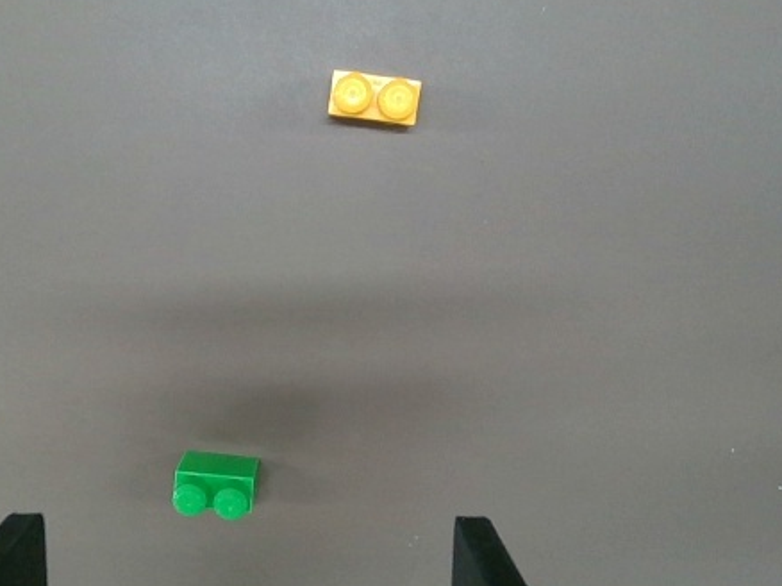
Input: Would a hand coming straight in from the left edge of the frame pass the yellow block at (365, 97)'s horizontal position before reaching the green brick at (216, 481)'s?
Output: no
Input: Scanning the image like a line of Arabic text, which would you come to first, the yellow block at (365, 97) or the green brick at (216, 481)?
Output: the yellow block
